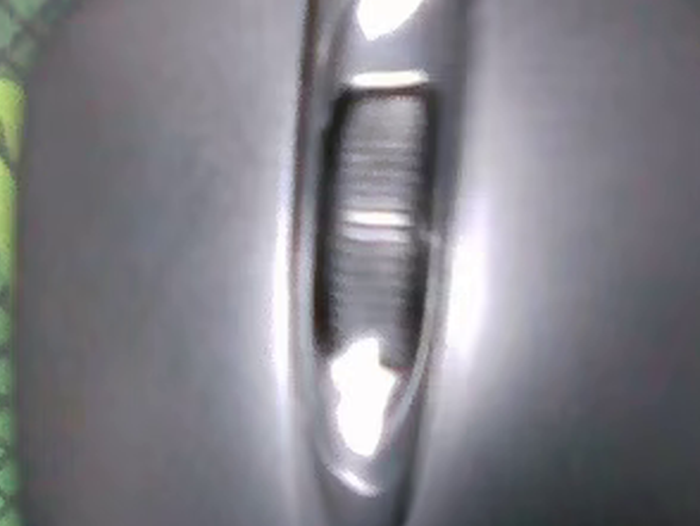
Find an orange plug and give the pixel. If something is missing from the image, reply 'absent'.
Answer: absent
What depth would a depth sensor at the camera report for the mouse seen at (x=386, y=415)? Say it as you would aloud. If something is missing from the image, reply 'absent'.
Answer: Ten centimetres
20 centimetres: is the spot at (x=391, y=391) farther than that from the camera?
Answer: No
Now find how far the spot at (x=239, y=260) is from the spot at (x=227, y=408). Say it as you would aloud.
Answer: One centimetre
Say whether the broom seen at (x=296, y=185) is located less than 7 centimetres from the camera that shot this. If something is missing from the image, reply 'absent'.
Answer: absent
